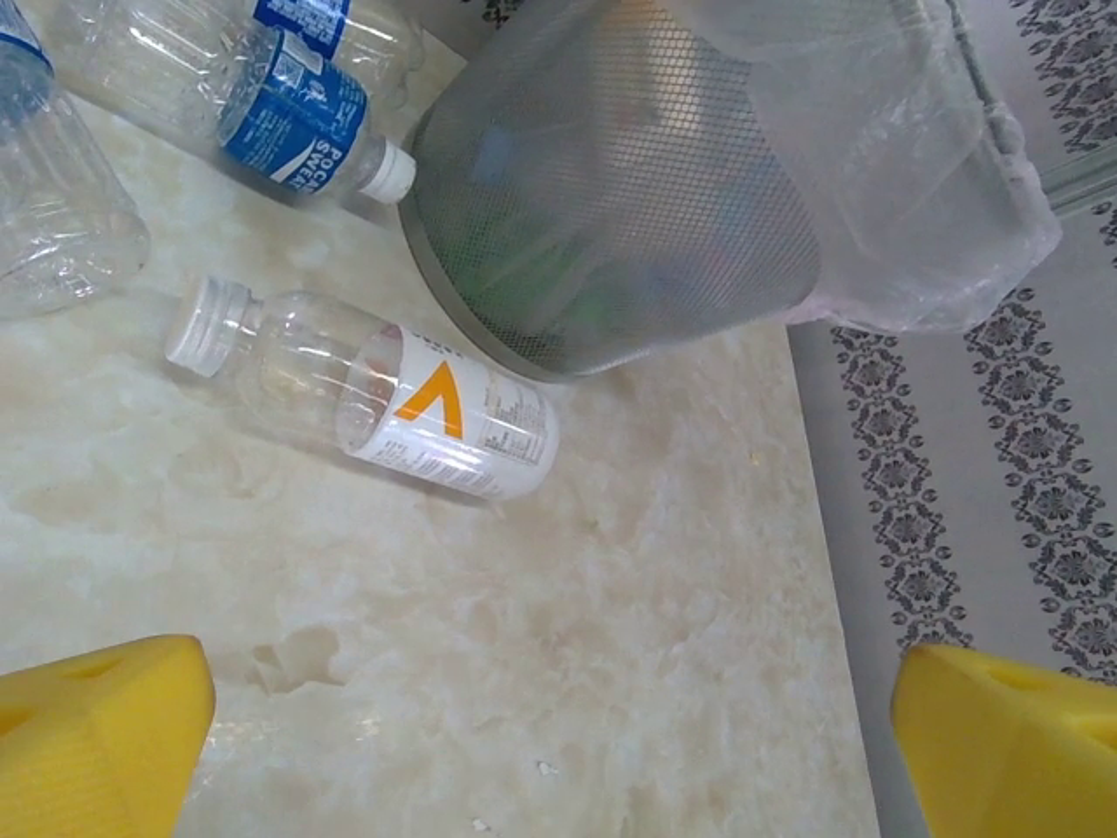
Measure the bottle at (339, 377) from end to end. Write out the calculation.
Physical size ≈ 18.2 cm
Edges: (179, 315), (552, 459)
Size in the image = √((552 - 179)² + (459 - 315)²) = 400 px
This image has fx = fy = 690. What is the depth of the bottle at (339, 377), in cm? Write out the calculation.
Depth = focal length · physical size / size in the image = 690 · 18.2 / 400 = 31.4 cm
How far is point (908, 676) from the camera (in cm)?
9.2
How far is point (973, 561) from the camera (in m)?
0.672
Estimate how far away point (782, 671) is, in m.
0.595
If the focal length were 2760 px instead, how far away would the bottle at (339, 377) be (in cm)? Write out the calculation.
Depth = focal length · physical size / size in the image = 2760 · 18.2 / 400 = 125.6 cm
